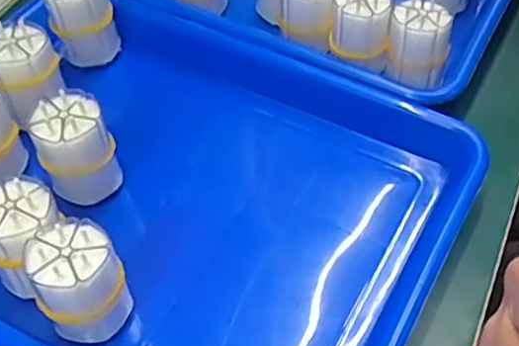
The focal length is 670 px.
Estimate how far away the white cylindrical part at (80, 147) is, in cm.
37.5
